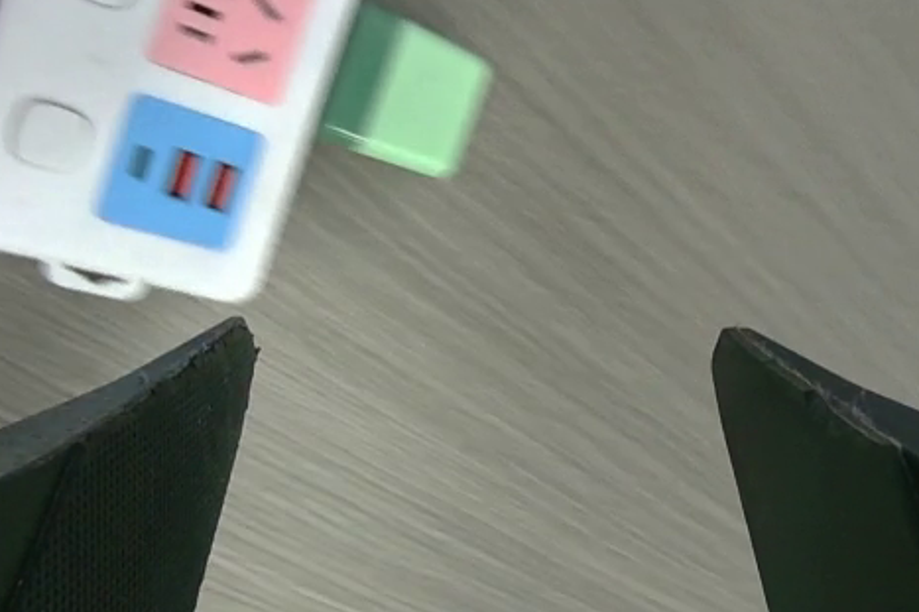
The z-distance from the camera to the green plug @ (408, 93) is 22.7 cm.
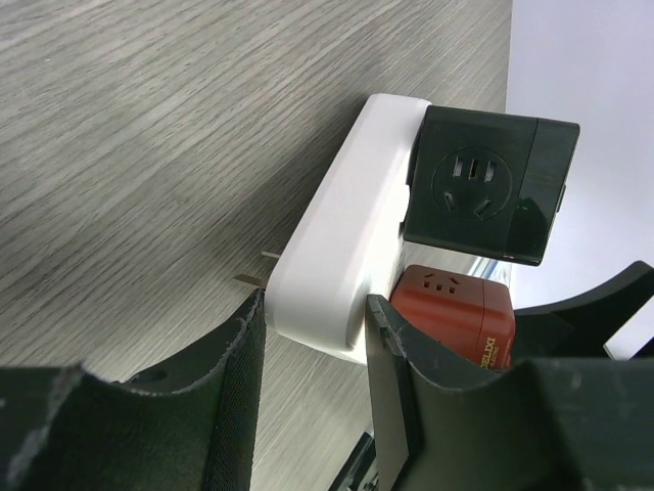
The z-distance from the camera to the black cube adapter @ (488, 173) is 15.5 cm.
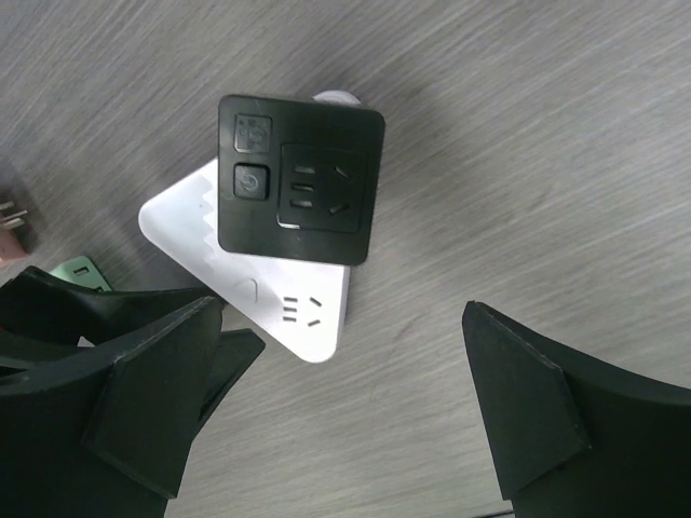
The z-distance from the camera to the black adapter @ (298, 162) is 14.9 cm.
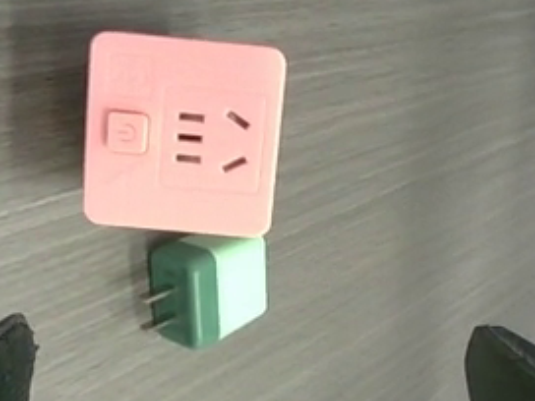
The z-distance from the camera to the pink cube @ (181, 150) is 23.6 cm.
